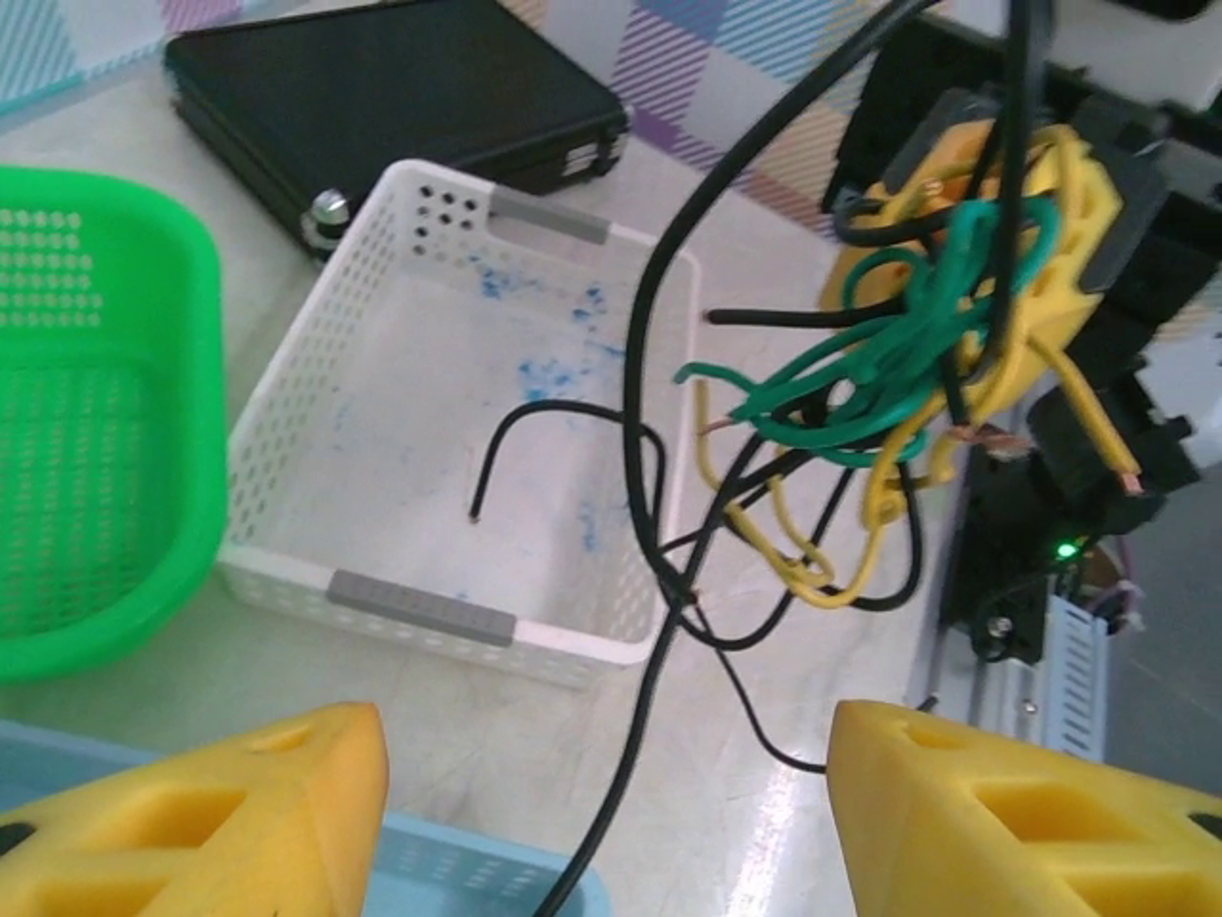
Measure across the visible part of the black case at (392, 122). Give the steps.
Actual span ≈ 31.2 cm
Edge pixels: (212, 150), (609, 90)
Apparent span = √((609 − 212)² + (150 − 90)²) = 402 px
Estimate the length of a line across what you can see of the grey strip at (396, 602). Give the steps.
Actual span ≈ 7.9 cm
Edge pixels: (328, 585), (512, 632)
Apparent span = √((512 − 328)² + (632 − 585)²) = 190 px
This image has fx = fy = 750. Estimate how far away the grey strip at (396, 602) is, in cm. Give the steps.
Distance from the camera = focal length × actual span ÷ apparent span = 750 × 7.9 ÷ 190 = 31.2 cm
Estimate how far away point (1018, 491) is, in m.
0.497
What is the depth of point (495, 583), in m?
0.419
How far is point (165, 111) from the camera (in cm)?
56.7
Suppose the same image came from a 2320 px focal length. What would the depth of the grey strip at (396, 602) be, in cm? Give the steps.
Distance from the camera = focal length × actual span ÷ apparent span = 2320 × 7.9 ÷ 190 = 96.5 cm
